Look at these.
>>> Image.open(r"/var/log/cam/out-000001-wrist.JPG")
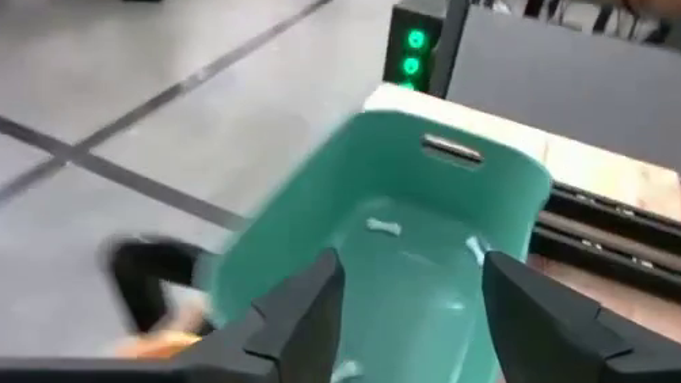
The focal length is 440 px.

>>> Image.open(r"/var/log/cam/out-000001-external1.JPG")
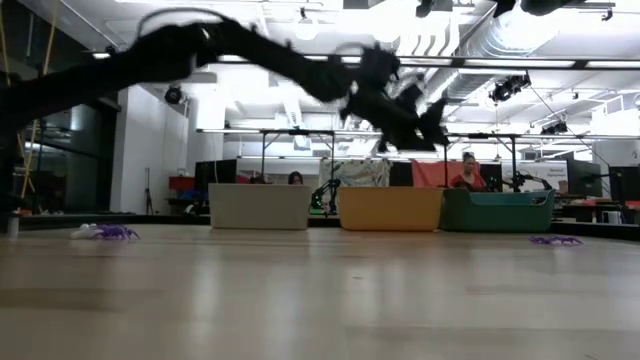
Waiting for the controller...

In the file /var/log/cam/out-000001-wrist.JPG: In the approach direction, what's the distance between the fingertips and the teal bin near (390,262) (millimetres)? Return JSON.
{"answer_mm": 177}

